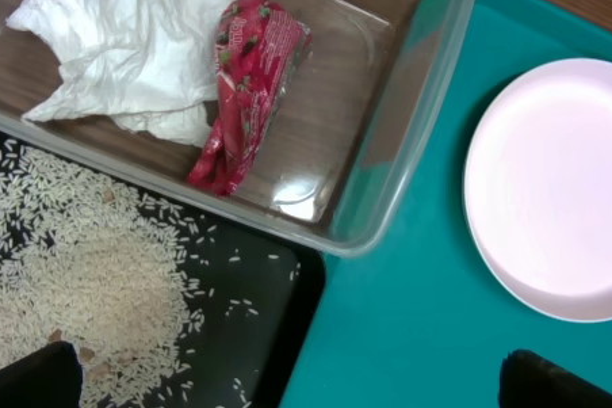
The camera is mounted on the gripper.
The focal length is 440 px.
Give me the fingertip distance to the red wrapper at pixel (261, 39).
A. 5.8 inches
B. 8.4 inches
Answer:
B
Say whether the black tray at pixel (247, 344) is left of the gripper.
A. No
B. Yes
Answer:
B
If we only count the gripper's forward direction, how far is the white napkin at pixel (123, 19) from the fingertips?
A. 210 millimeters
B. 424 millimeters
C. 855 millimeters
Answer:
A
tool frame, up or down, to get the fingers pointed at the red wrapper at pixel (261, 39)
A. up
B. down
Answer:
A
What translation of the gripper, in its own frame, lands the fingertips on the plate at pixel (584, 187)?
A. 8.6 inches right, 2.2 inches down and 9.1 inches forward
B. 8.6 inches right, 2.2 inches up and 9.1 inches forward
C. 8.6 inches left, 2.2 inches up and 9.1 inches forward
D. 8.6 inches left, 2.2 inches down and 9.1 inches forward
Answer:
A
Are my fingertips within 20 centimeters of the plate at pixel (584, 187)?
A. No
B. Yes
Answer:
A
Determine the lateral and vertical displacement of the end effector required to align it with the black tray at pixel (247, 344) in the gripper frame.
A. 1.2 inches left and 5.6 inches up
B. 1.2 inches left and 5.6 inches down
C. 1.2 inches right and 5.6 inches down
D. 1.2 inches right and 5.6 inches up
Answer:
B
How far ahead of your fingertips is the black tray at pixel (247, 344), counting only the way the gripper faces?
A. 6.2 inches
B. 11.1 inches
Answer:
A
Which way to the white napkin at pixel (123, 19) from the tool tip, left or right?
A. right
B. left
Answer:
B
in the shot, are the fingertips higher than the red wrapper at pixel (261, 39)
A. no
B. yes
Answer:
A
